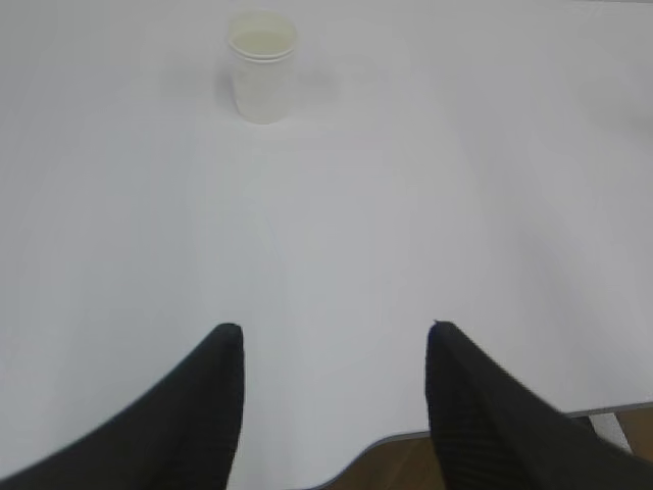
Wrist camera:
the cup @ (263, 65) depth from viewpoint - 44.6 cm
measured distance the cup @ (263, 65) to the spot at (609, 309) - 35.8 cm
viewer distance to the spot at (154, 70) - 54.0 cm
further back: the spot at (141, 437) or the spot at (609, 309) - The spot at (609, 309)
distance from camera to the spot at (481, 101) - 56.8 cm
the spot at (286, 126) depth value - 51.1 cm
